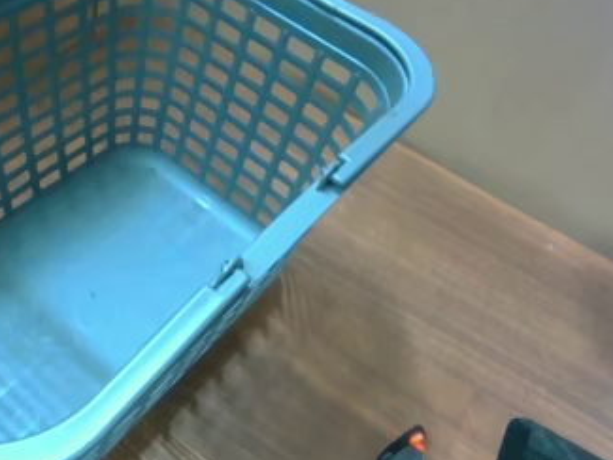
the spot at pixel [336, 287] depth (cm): 68
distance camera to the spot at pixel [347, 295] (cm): 67
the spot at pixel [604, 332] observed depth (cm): 75
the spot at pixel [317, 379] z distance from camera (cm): 60
